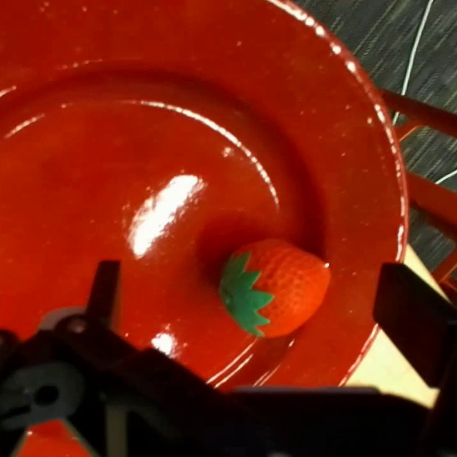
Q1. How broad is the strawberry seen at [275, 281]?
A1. 4.3 cm

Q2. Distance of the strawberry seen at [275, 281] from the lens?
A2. 19.3 cm

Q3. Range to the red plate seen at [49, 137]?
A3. 18.4 cm

